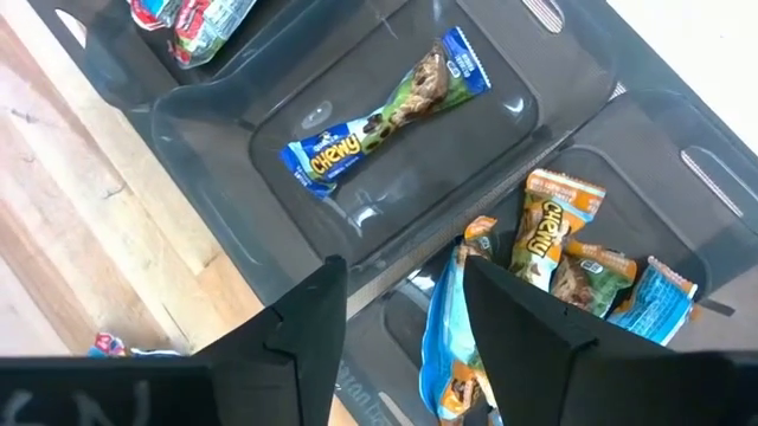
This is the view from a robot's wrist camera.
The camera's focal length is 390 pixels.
<question>Are my fingertips within 30 cm of the dark blue bar at 385,113?</question>
<answer>Yes.</answer>
